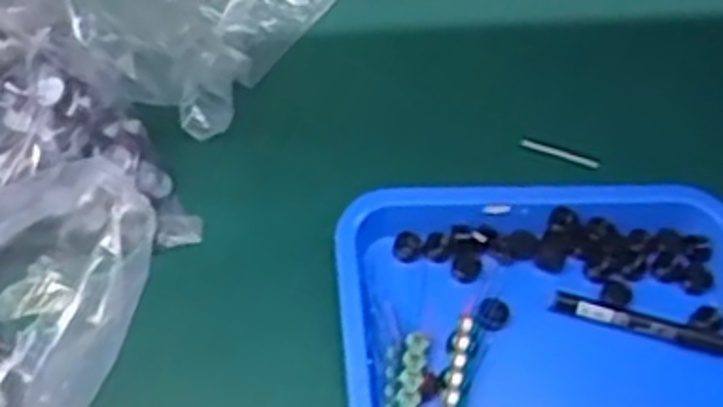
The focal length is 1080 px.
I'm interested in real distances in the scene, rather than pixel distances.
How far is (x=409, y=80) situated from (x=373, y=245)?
16.8cm

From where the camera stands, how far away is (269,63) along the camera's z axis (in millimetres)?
850

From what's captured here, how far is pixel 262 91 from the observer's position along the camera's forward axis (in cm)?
84.3

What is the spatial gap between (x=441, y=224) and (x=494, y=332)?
8.9 centimetres

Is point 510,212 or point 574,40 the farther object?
point 574,40

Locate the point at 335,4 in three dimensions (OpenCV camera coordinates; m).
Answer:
(-0.021, -0.162, 0.881)

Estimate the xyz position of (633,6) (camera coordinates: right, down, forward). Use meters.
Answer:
(0.230, -0.167, 0.933)

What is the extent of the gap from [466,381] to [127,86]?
1.014ft

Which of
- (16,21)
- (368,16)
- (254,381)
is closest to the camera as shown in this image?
(16,21)

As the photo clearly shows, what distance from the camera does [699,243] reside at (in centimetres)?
82.5

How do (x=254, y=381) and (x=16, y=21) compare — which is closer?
(x=16, y=21)

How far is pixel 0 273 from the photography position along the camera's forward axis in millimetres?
673

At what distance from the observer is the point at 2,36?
0.70 m

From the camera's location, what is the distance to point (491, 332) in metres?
0.76

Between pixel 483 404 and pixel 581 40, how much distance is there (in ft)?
1.13

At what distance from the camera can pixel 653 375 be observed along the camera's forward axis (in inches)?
30.50

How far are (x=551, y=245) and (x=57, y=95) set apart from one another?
0.37 metres

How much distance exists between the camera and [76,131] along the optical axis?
2.352 ft

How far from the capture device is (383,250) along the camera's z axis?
79.6cm

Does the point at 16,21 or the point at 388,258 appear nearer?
the point at 16,21

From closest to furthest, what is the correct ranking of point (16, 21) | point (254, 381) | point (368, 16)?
1. point (16, 21)
2. point (254, 381)
3. point (368, 16)

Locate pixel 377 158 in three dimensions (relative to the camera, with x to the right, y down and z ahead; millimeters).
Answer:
(13, -37, 888)

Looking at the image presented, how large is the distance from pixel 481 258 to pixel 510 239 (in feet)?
0.08
